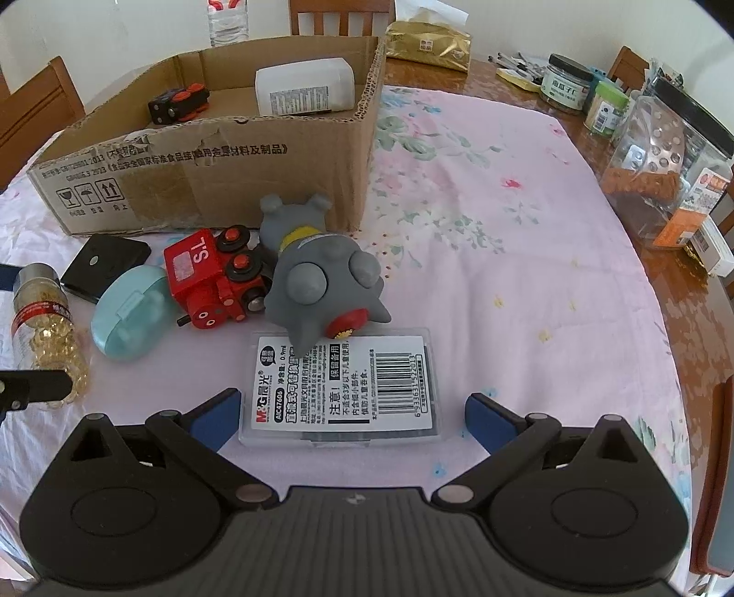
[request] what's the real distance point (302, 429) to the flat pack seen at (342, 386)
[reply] 2.5 centimetres
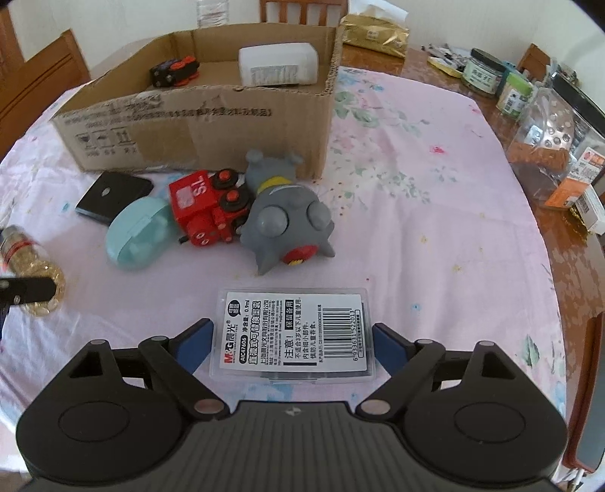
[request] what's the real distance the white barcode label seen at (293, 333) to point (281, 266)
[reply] 4.6 centimetres
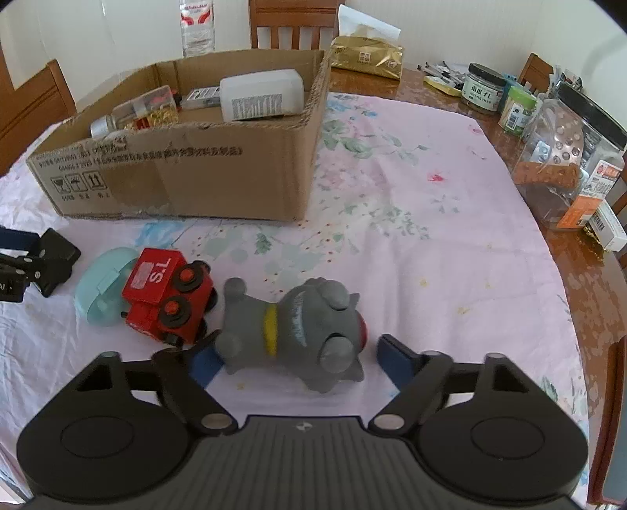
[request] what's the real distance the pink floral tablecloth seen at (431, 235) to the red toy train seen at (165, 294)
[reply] 18.6 centimetres
